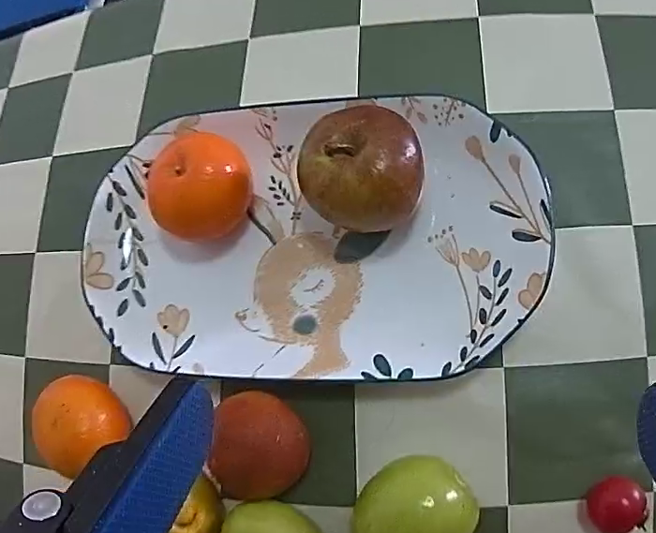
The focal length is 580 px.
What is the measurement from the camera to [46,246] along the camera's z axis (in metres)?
0.381

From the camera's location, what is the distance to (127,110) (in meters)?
0.392

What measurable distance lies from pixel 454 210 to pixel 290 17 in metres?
0.186

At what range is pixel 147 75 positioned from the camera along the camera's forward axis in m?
0.395

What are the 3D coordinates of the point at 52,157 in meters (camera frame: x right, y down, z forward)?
(-0.213, -0.078, 0.400)

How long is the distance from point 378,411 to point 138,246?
17.6 cm

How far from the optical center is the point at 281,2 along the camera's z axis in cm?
38.2

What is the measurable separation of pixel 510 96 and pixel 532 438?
19.9 centimetres

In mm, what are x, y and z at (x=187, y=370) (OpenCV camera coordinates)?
(-76, 56, 302)

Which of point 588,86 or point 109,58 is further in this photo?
point 109,58

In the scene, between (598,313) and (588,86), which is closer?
(598,313)

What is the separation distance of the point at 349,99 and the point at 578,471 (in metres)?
0.238

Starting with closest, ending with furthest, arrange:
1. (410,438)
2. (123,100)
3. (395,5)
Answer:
(410,438) < (395,5) < (123,100)

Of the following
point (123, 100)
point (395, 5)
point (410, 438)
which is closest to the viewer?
point (410, 438)

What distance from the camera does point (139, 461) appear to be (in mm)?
92

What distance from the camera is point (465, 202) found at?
307 millimetres

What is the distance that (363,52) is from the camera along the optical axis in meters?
0.355

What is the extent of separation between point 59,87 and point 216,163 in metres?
0.218

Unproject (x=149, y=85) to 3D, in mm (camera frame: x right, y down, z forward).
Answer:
(-133, -127, 392)

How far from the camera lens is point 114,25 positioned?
1.374 feet

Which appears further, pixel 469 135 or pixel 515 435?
pixel 469 135

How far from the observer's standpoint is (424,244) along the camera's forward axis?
0.308 m

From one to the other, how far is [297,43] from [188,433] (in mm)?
317
